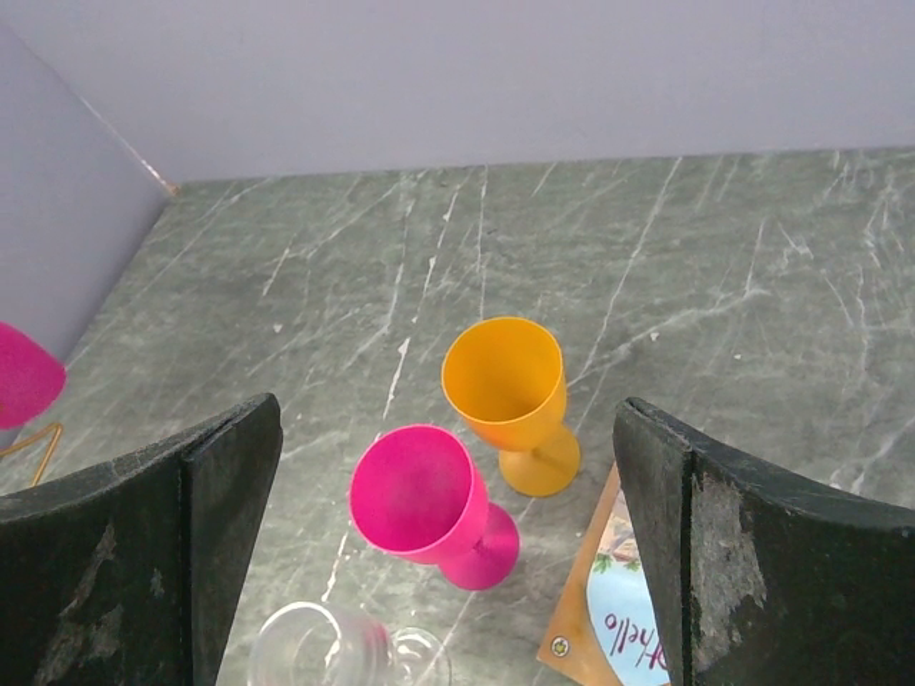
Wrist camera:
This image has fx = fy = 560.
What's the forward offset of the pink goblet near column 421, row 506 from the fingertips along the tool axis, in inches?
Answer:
About 3 inches along the axis.
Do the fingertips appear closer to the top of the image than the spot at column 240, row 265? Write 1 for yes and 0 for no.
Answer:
0.
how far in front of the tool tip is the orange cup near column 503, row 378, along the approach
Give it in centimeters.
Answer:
Roughly 18 centimeters ahead of the tips.
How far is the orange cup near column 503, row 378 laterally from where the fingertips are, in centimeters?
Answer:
Probably 3 centimeters to the right.
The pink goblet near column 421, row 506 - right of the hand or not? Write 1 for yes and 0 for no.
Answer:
0
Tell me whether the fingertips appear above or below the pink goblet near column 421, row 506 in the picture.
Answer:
In the picture, the fingertips are above the pink goblet near column 421, row 506.
